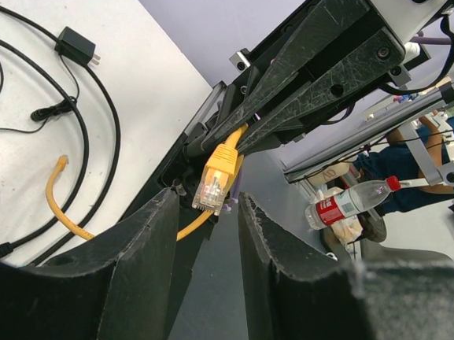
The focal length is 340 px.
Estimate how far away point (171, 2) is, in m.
0.764
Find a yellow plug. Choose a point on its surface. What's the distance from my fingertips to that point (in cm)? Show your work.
Where the fingertips would meet: at (206, 196), depth ≈ 14.9 cm
Yellow plug: at (216, 181), depth ≈ 14.9 cm
Ahead = object depth − fingertip depth = 14.9 − 14.9 = 0.0 cm
Right of the fingertips ≈ 0.4 cm
Down from the fingertips ≈ -0.7 cm
Straight-line distance = √(ahead² + right² + down²) = √(0.0² + 0.4² + (-0.7)²) = 0.8 cm
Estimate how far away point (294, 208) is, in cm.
83.3
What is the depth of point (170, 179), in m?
0.534
